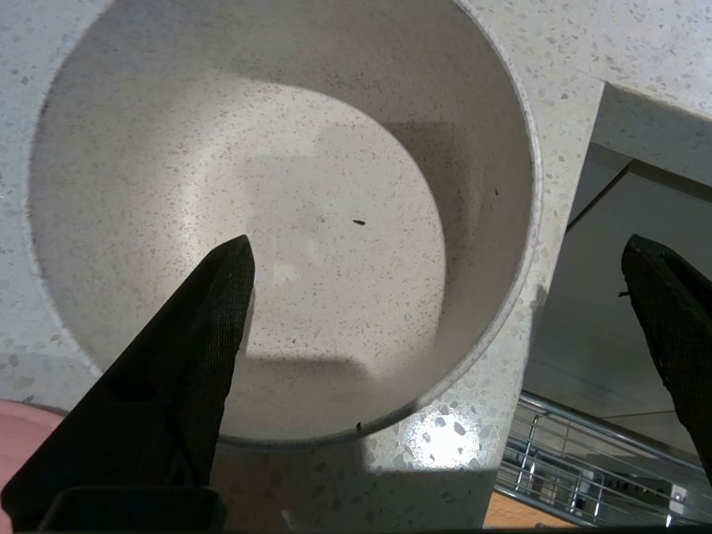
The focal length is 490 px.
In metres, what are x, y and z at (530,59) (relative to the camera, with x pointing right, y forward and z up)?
(0.066, 0.177, 0.079)

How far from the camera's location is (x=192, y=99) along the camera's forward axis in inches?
6.52

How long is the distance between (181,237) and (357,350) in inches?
2.70

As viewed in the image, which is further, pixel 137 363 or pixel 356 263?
pixel 356 263

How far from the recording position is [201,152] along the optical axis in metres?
0.17

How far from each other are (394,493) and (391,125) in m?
0.12

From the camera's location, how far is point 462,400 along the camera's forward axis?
14.1 cm

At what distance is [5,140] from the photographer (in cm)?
18.3

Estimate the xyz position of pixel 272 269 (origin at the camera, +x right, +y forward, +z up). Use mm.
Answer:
(-27, 159, -1)

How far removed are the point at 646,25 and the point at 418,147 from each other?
0.355ft

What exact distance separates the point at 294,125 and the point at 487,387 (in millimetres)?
111

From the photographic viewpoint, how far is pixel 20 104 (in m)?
0.19

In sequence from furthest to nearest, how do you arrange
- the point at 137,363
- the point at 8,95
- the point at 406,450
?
the point at 8,95, the point at 406,450, the point at 137,363

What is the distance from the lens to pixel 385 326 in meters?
0.15

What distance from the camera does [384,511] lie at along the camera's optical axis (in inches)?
5.27

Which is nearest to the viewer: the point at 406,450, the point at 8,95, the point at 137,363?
the point at 137,363

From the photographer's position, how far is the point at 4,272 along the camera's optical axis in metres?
0.17

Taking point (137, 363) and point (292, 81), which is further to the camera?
point (292, 81)

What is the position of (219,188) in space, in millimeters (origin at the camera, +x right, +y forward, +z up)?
(-46, 169, 27)

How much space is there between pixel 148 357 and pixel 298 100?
0.12 meters

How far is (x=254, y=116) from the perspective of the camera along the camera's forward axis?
17.5cm

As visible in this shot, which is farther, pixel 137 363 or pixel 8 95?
pixel 8 95

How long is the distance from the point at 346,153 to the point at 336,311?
0.186 ft
